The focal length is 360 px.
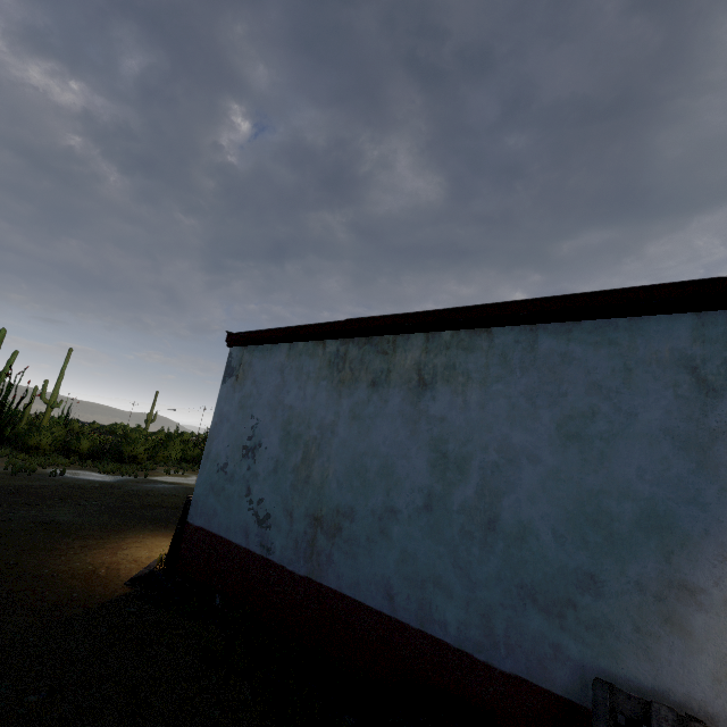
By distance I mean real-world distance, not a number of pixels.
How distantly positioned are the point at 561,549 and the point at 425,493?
4.40ft

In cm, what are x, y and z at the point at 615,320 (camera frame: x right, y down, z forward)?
(234, -40, 338)

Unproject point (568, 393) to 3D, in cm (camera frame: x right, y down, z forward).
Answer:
(194, 28, 344)

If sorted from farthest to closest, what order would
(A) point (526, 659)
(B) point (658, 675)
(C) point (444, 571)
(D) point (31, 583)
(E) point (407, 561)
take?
(D) point (31, 583) → (E) point (407, 561) → (C) point (444, 571) → (A) point (526, 659) → (B) point (658, 675)

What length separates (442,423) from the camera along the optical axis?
409 cm

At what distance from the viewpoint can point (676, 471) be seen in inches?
112

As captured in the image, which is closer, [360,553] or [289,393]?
[360,553]

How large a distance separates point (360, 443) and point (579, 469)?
2.42 meters

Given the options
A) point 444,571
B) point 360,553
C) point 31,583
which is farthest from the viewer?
point 31,583

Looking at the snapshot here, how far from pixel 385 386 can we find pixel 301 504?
6.52 ft

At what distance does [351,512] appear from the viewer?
4.44m

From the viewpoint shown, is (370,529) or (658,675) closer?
(658,675)

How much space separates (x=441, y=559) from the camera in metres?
3.68

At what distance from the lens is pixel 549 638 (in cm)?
301

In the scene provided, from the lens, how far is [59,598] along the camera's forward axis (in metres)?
4.88

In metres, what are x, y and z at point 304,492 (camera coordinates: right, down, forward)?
(-0.80, 1.76, 4.96)

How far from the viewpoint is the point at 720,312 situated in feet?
9.71

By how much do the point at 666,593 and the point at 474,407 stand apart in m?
2.03

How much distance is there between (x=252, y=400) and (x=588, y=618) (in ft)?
16.8

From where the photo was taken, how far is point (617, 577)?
287cm

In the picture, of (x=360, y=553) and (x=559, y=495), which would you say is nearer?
(x=559, y=495)

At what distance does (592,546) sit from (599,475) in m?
0.58

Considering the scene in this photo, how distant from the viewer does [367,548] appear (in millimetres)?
4188
